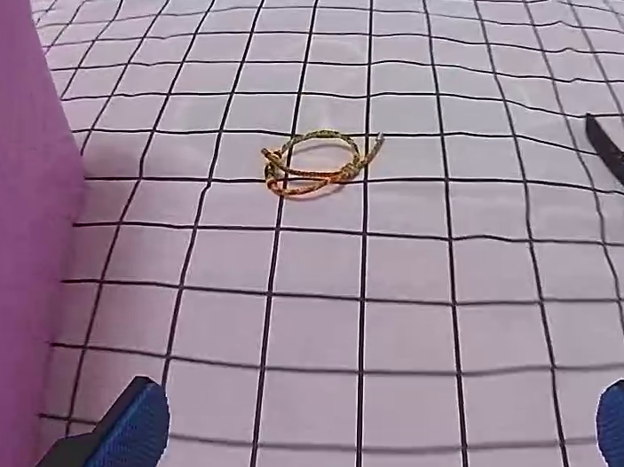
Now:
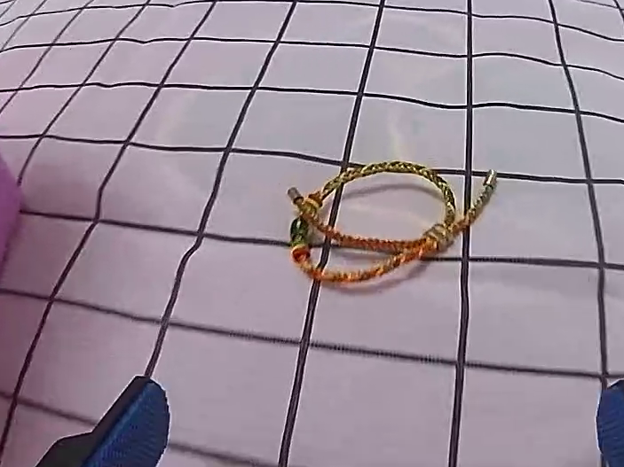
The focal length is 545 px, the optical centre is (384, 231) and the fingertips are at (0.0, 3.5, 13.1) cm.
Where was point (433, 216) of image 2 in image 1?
[346, 159]
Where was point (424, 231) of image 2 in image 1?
[341, 167]
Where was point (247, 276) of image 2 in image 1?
[239, 199]
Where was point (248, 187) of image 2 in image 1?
[236, 150]
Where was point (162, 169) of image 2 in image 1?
[180, 145]
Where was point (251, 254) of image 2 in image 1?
[241, 187]
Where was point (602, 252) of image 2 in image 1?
[447, 172]
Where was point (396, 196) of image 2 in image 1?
[324, 150]
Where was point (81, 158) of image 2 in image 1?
[123, 141]
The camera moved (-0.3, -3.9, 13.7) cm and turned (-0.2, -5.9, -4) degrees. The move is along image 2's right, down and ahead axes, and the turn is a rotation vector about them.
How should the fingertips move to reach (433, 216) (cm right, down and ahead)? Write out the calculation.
Same point in image 1: (346, 159)
Lens distortion: small
Without the rotation = (346, 159) rotated by (0.2, 5.9, 4) degrees = (407, 157)
Parallax in y = 157 − 216 = -59 px
Pixels from centre = 157 − 231 = -74 px
Depth = (focal length × move down − pixels from centre × move ahead) / parallax = (545 × (-3.9) − (-74) × 13.7) / (-59) = (-2125.5 − (-1013.8)) / (-59) = -1111.7 / (-59) = 18.8 cm
Right of the camera = (x − centre x) × depth / focal length = (433 − 384) × 18.8 / 545 = 1.7 cm
Down from the camera = (y − centre y) × depth / focal length = (216 − 231) × 18.8 / 545 = -0.5 cm
Offset = (right, down, depth) − fingertips = (1.7, -0.5, 18.8) − (0.0, 3.5, 13.1) = (1.7, -4.0, 5.7) cm
Between the fingers? no
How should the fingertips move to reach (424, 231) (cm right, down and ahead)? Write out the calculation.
Same point in image 1: (341, 167)
Lens distortion: small
Without the rotation = (341, 167) rotated by (0.2, 5.9, 4) degrees = (402, 164)
Parallax in y = 164 − 231 = -67 px
Pixels from centre = 164 − 231 = -67 px
Depth = (focal length × move down − pixels from centre × move ahead) / parallax = (545 × (-3.9) − (-67) × 13.7) / (-67) = (-2125.5 − (-917.9)) / (-67) = -1207.6 / (-67) = 18.0 cm
Right of the camera = (x − centre x) × depth / focal length = (424 − 384) × 18.0 / 545 = 1.3 cm
Down from the camera = (y − centre y) × depth / focal length = (231 − 231) × 18.0 / 545 = 0.0 cm
Offset = (right, down, depth) − fingertips = (1.3, 0.0, 18.0) − (0.0, 3.5, 13.1) = (1.3, -3.5, 4.9) cm
Between the fingers? no
